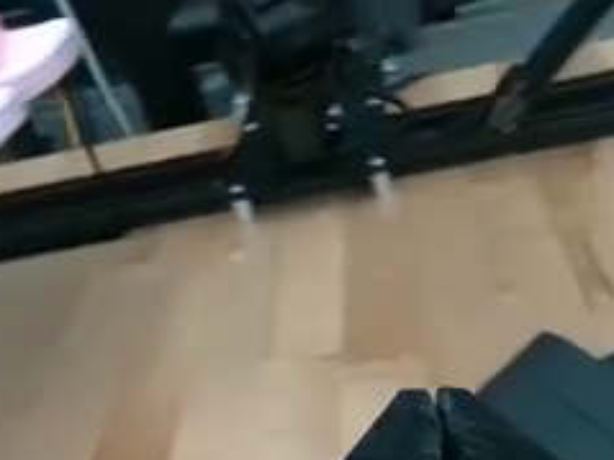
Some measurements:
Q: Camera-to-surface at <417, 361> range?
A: Around 45.5 cm
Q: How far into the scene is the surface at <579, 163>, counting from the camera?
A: Around 58.9 cm
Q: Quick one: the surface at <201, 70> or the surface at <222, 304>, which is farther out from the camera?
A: The surface at <201, 70>
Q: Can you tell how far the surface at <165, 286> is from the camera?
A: Around 58.6 cm
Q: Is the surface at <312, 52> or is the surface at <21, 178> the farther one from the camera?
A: The surface at <21, 178>
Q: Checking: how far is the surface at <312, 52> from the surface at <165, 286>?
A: Around 19.3 cm
